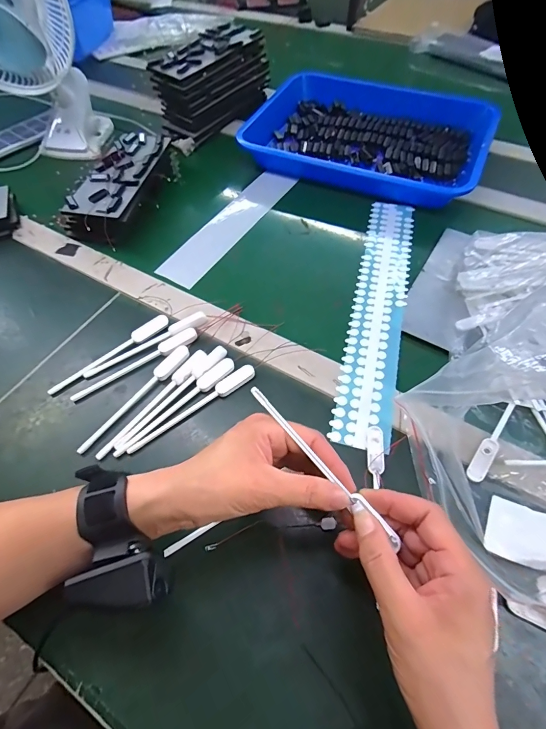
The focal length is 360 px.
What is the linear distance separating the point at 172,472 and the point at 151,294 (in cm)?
27.4

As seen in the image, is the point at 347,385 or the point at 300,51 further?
the point at 300,51

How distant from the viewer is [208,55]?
0.593m

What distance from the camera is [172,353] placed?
0.398 m

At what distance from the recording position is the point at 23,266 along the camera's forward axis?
495 millimetres

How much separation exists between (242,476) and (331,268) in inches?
12.59

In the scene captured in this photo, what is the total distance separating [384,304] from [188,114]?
459 mm

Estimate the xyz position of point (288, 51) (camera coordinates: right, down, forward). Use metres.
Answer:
(0.035, -0.705, 0.824)

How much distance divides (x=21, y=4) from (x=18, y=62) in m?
0.092

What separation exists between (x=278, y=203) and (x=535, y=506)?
48.9 centimetres

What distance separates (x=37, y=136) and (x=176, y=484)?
2.389 feet

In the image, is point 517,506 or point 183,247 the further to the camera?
point 183,247

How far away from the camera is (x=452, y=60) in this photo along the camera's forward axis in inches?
31.27

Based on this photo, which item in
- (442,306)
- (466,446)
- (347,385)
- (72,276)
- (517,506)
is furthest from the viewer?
(72,276)

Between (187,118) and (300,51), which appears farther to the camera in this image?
(300,51)

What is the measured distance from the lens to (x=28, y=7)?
0.486 metres

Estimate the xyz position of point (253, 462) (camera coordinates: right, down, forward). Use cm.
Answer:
(-1.4, 6.7, 25.1)

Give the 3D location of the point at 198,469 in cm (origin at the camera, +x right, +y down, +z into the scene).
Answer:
(-5.1, 7.1, 24.9)

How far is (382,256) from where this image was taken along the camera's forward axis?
48.3 centimetres

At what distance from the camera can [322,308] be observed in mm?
440

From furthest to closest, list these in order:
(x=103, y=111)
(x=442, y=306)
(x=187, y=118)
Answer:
(x=103, y=111)
(x=187, y=118)
(x=442, y=306)

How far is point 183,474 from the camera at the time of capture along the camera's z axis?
24.9 centimetres

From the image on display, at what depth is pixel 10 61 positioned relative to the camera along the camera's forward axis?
1.793 ft
